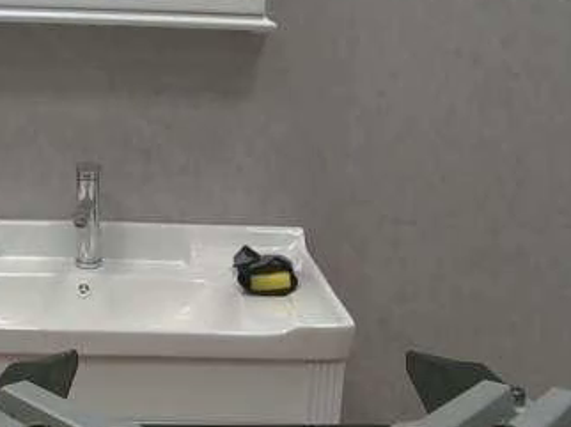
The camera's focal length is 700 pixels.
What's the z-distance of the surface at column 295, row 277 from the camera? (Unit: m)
Estimated at 1.141 meters.

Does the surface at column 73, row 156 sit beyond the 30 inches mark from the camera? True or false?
true

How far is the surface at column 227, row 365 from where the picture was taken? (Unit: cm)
That's 89.4 centimeters.

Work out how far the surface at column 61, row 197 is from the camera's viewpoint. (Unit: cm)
The camera is 127.7 centimeters from the surface at column 61, row 197.

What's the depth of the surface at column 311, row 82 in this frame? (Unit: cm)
Its depth is about 130.0 centimeters.

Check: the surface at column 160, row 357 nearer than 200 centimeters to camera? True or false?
true

